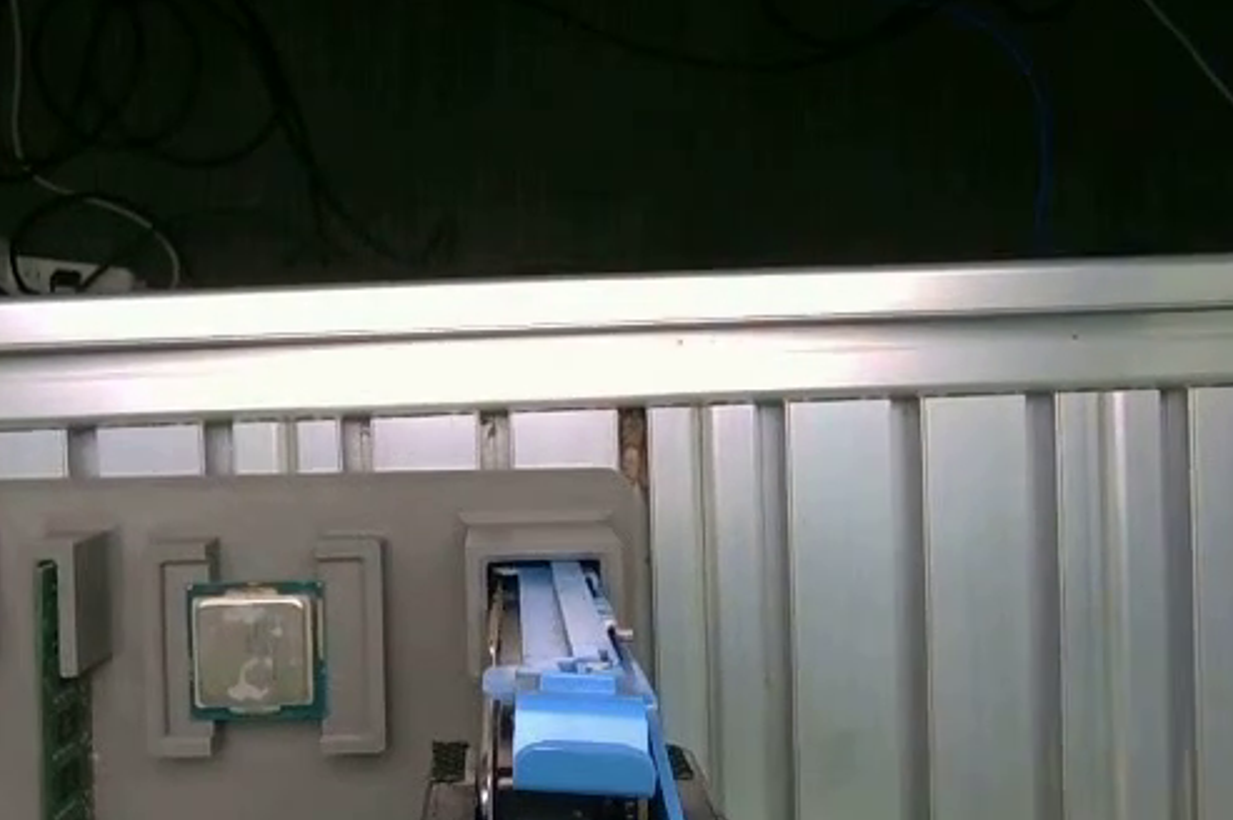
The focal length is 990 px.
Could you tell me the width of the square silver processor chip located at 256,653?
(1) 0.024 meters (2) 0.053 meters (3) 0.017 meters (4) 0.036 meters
(4)
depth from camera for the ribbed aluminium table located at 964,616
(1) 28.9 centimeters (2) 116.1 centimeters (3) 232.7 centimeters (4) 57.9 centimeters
(1)
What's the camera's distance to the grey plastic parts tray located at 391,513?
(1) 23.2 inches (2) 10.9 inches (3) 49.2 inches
(2)
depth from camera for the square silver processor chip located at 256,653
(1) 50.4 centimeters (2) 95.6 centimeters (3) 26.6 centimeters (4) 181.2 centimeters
(3)
